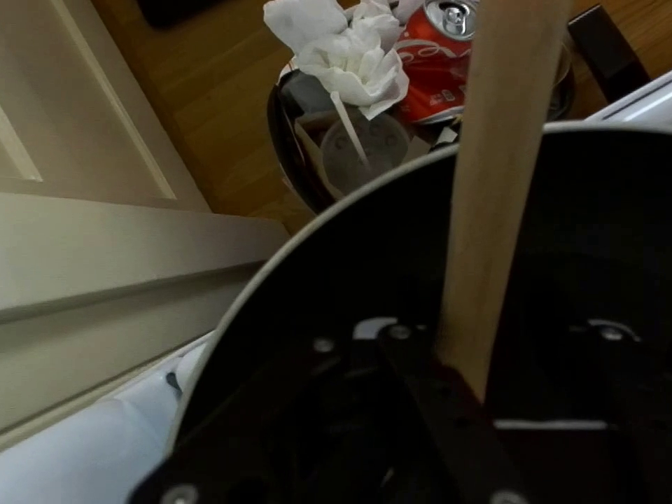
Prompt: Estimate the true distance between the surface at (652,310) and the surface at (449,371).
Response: Roughly 11.6 centimetres in a straight line.

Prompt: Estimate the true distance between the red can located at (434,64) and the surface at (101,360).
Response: Roughly 36.0 centimetres in a straight line.

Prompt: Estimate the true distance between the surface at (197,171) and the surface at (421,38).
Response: Roughly 85.3 centimetres in a straight line.

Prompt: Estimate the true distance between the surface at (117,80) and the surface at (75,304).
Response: Roughly 82.9 centimetres in a straight line.

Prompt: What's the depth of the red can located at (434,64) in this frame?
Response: 43.2 centimetres from the camera.

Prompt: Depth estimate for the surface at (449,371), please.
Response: Its depth is about 10.1 centimetres.

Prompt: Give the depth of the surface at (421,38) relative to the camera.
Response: It's 42.0 centimetres away.

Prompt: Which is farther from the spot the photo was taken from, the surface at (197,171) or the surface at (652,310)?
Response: That would be the surface at (197,171).

